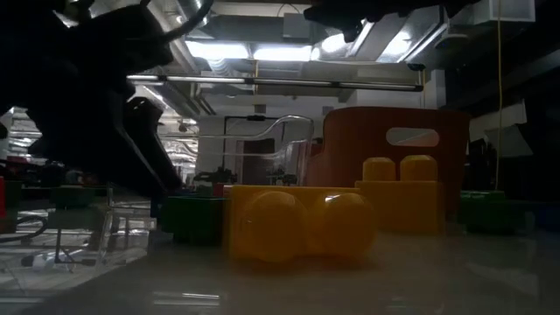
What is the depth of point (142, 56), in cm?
22.6
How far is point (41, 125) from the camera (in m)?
0.172
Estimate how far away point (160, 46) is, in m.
0.217
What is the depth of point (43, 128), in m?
0.172
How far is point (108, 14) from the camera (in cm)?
20.4
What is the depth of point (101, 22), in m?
0.203
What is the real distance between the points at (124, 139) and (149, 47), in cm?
7.5
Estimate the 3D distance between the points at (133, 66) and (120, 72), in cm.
1.2
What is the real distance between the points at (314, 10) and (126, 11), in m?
0.264
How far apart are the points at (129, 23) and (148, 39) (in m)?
0.017
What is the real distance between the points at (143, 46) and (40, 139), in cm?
9.0
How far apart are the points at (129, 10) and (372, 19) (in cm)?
32.3
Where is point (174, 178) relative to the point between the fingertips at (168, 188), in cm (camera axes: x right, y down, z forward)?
-0.3, -0.7, 2.1
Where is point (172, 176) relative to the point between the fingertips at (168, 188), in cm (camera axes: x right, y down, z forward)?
-0.4, -0.9, 2.1
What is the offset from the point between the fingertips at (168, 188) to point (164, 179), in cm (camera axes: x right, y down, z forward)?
-1.2, -0.6, 2.0
